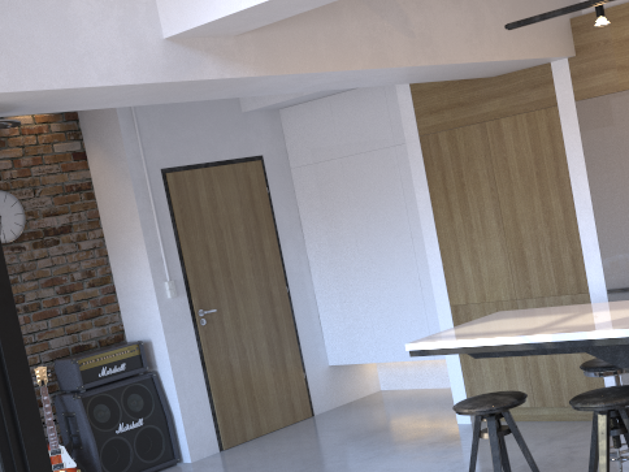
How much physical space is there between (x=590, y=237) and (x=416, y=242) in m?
1.93

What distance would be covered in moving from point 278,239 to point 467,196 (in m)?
2.17

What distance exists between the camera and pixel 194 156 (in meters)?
8.77

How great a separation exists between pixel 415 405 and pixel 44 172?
3241 millimetres

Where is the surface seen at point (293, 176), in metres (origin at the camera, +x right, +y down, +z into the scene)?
(-0.17, -0.48, 9.42)

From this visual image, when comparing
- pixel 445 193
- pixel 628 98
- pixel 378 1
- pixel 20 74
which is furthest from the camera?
pixel 445 193

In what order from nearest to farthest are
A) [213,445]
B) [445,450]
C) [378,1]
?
[378,1], [445,450], [213,445]

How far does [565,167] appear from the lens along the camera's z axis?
6.97 meters

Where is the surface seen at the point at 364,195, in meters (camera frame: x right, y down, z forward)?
(0.39, -0.31, 8.92)

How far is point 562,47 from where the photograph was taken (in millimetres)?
6724

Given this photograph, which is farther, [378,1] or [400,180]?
[400,180]

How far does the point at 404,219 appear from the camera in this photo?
866cm

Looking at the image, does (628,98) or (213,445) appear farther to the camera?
(213,445)

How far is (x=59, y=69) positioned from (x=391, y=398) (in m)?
5.62

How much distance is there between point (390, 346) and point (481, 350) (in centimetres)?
357

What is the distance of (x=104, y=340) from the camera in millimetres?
8581

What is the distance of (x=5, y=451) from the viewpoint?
4609mm

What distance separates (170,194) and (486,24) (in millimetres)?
3169

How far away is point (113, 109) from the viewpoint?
329 inches

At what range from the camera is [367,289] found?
9043 mm

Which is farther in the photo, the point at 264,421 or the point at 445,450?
the point at 264,421

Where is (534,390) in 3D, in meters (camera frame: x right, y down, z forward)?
(1.43, 1.01, 7.38)

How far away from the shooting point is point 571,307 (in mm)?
5887
